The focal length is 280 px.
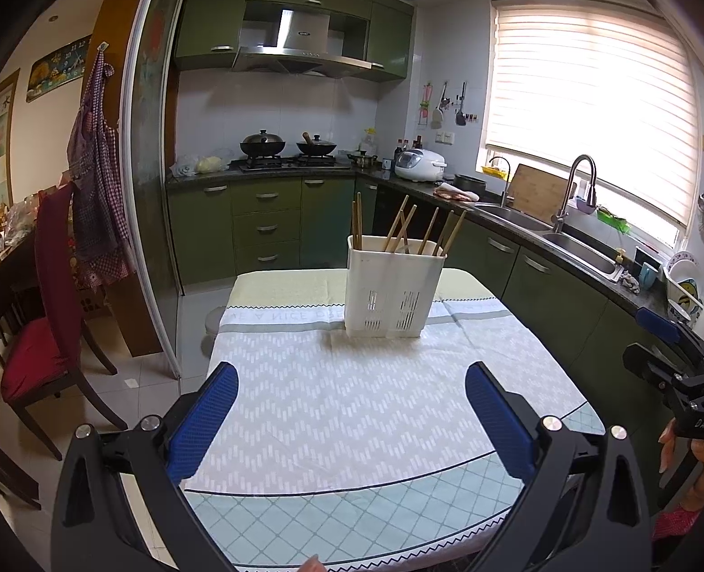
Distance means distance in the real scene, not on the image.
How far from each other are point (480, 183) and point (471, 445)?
1435mm

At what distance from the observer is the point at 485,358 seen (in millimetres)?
429

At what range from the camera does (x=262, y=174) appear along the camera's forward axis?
1558mm

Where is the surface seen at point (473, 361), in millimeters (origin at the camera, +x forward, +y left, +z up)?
(423, -205, -126)

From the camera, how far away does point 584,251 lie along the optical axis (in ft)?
3.00

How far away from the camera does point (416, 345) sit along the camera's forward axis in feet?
1.48

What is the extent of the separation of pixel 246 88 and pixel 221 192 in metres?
0.96

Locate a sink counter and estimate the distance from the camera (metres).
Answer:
(573, 245), 0.968 metres

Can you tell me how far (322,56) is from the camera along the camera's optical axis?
137.0cm

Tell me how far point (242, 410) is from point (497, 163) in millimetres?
1830

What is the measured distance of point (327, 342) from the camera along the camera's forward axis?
1.451ft

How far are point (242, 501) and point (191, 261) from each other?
1.74 meters

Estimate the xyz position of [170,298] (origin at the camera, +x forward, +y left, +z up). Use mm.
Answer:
(1332, 1032, -68)

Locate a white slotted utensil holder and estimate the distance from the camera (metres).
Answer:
(393, 288), 0.409 metres

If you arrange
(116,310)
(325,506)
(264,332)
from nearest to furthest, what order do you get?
(325,506) < (264,332) < (116,310)

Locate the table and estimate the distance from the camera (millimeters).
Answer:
(353,417), 323 millimeters

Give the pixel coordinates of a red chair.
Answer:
(60,293)

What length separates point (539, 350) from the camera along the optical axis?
0.45 m

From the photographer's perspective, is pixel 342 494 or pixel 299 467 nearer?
pixel 342 494

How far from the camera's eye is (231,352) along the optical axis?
15.58 inches

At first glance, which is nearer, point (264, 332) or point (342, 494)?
point (342, 494)
